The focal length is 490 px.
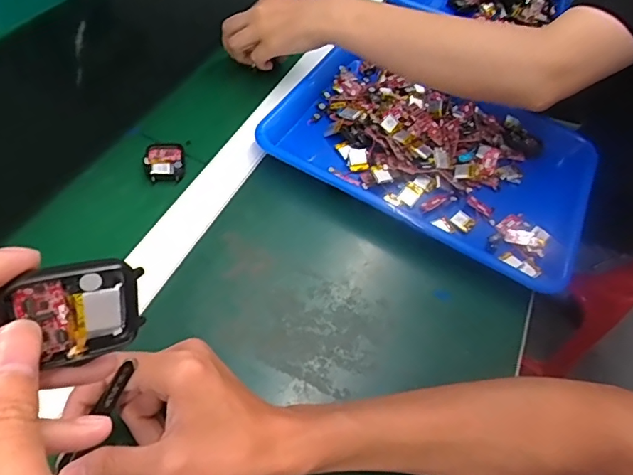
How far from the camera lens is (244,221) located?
0.466 m

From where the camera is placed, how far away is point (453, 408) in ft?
1.075

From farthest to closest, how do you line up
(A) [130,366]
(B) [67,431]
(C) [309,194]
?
(C) [309,194]
(A) [130,366]
(B) [67,431]

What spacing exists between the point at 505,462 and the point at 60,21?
141.1cm

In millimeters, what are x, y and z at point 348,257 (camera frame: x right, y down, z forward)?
(30, 19, 461)

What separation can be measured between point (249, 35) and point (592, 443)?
1.589 ft

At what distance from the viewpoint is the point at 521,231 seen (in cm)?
48.6

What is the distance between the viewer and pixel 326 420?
0.312 m

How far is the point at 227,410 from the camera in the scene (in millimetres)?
290

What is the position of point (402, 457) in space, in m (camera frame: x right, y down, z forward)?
(0.056, 0.143, 0.318)

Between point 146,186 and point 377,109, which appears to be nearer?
point 146,186

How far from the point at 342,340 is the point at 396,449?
10.9 cm

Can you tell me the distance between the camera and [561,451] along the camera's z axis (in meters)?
0.322

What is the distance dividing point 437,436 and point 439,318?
0.137 m

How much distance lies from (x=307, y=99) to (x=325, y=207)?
13.5cm

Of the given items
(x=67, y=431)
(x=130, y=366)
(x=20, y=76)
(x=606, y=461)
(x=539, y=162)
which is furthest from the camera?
(x=20, y=76)

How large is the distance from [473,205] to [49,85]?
124.0 cm

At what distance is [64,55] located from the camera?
1305mm

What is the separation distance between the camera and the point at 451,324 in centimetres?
43.7

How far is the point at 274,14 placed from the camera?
50.4 cm

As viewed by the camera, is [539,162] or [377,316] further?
[539,162]

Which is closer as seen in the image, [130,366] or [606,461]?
[130,366]

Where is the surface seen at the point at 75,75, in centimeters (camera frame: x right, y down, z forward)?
(-66.2, -44.4, 134.5)
